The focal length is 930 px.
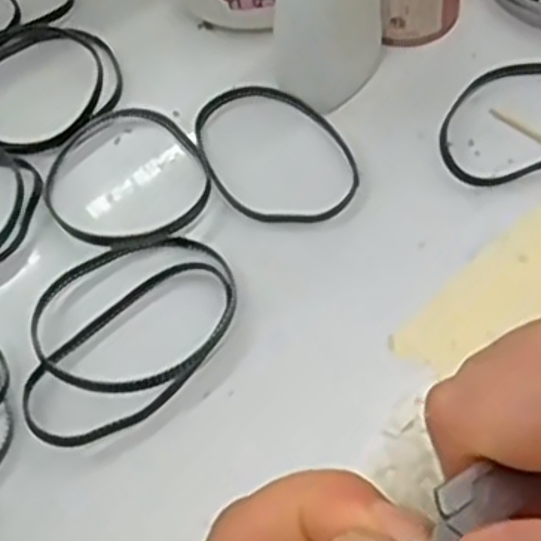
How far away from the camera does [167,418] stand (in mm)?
284

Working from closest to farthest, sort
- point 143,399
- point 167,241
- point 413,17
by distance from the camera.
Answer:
point 143,399 → point 167,241 → point 413,17

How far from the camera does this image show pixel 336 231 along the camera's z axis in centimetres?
31.5

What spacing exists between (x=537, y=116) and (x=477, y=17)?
55 mm

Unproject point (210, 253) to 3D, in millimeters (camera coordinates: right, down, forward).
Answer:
(-20, -6, 310)

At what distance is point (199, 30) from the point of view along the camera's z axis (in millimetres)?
373

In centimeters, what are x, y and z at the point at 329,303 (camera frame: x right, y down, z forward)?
(1.9, 1.1, 30.0)

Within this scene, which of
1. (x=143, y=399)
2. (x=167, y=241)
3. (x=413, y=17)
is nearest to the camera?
(x=143, y=399)

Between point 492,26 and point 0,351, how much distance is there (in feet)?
0.723

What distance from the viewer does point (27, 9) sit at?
384 millimetres

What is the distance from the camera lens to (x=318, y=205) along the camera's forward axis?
1.050 feet

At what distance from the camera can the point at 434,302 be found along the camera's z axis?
0.977 ft

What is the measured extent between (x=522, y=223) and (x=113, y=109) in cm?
15.5

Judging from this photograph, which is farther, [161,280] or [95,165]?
[95,165]

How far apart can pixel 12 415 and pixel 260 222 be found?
9.9 cm

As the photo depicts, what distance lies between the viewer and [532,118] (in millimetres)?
335

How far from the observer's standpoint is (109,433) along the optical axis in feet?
0.921

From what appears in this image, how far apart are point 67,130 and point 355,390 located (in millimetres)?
145

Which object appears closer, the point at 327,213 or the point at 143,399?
the point at 143,399

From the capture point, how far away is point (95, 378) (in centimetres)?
28.4

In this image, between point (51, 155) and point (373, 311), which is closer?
point (373, 311)

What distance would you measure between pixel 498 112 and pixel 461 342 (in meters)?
0.097

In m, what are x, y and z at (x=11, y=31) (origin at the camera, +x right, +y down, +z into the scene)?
(-0.104, -0.095, 0.372)
